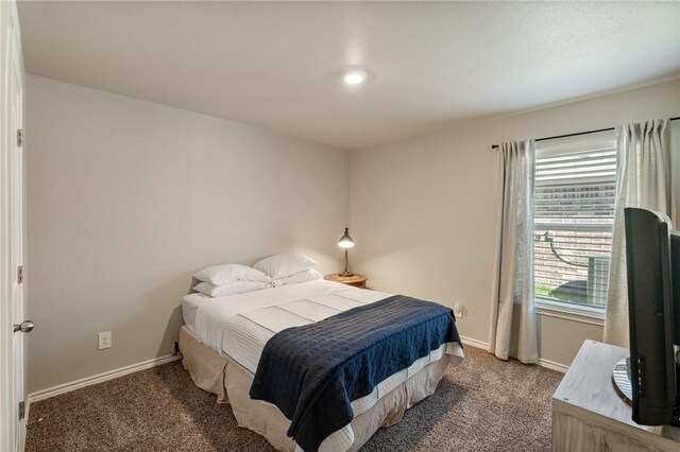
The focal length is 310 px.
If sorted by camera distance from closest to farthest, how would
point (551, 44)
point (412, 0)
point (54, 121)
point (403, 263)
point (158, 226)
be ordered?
1. point (412, 0)
2. point (551, 44)
3. point (54, 121)
4. point (158, 226)
5. point (403, 263)

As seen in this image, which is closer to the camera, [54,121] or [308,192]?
[54,121]

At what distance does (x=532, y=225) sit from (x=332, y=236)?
94.4 inches

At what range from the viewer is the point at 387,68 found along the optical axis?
213cm

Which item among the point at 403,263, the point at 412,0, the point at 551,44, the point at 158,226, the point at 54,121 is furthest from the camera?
the point at 403,263

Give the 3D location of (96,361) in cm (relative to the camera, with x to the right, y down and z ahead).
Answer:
(-196, 109, 253)

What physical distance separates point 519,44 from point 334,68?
1128mm

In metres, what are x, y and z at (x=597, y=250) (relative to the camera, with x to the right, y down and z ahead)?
(2.19, 0.21, 2.67)

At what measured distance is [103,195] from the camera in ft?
8.32

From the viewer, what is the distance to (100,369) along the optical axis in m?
2.55

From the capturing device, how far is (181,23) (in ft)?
5.50

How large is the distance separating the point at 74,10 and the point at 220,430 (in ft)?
8.11

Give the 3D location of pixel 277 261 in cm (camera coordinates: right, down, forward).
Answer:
(-67, 38, 337)

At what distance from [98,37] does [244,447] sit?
251cm

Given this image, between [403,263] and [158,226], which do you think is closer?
[158,226]

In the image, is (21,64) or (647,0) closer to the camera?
(647,0)

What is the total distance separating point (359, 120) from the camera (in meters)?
3.23

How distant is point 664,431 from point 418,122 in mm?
2889

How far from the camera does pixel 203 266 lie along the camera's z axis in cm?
310

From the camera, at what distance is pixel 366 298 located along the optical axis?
278 centimetres

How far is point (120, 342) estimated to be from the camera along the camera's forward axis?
8.67 feet

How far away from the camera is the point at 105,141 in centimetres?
254

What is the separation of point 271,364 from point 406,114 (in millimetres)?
2466
